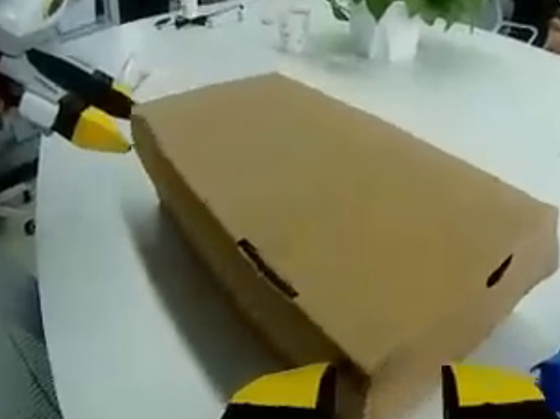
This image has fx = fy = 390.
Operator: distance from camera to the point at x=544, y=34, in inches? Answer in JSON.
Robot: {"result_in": 81.1}
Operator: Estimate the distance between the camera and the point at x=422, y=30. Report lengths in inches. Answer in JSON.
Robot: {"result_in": 37.5}
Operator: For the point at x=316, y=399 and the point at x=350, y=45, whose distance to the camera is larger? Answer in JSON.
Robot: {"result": "point at x=350, y=45"}
